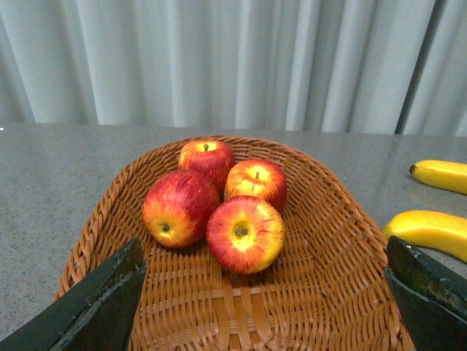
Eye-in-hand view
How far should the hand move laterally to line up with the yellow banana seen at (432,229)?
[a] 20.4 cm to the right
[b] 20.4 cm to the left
[a]
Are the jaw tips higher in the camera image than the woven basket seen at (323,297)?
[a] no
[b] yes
[b]
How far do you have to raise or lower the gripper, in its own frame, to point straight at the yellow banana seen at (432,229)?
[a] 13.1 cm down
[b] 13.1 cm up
[a]
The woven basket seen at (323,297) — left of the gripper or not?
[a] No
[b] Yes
[a]
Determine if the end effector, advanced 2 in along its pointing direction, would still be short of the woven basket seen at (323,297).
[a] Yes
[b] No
[a]
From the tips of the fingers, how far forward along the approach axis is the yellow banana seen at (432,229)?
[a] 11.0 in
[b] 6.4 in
[b]
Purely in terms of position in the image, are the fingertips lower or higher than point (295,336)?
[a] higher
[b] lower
[a]
